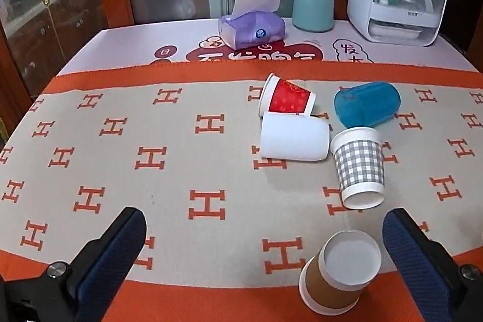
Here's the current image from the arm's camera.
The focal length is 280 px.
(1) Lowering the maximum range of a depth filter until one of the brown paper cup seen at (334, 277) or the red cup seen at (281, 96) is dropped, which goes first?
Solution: The red cup.
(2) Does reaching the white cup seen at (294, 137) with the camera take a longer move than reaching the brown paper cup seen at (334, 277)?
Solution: Yes.
